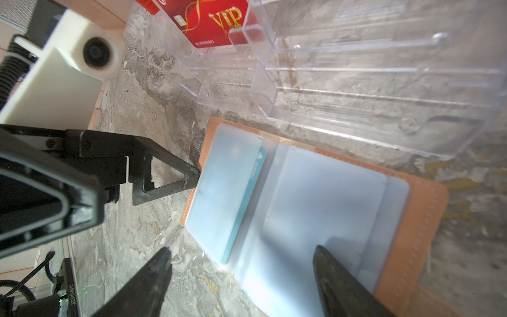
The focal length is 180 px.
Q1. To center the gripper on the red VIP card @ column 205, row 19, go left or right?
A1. Left

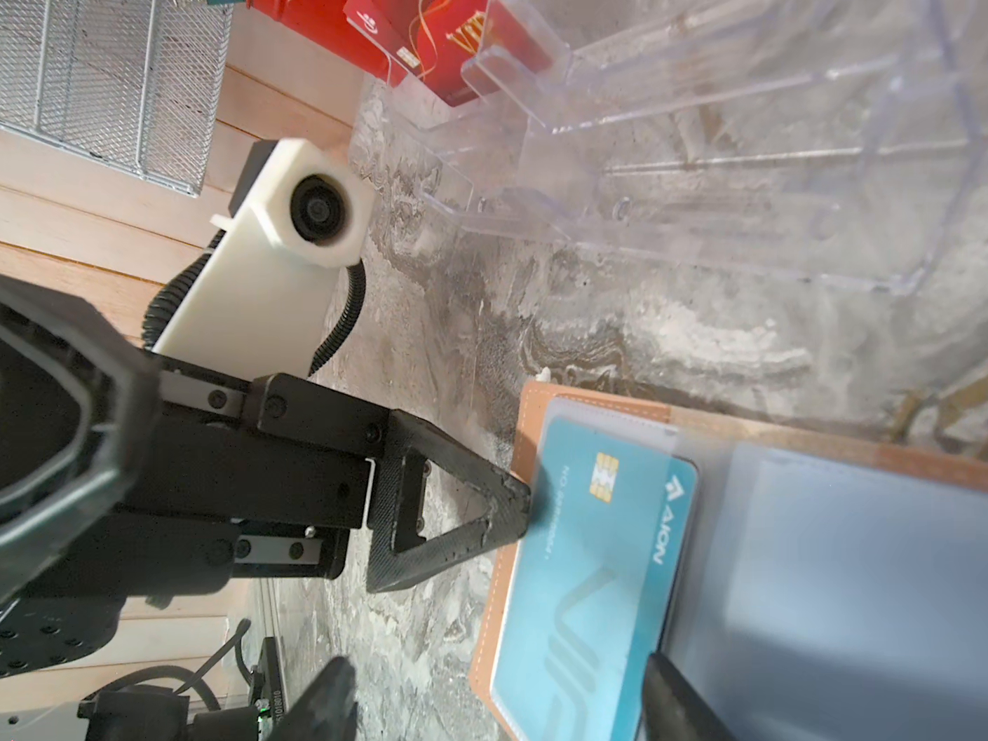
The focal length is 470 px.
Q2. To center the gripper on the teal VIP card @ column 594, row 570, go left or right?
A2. Right

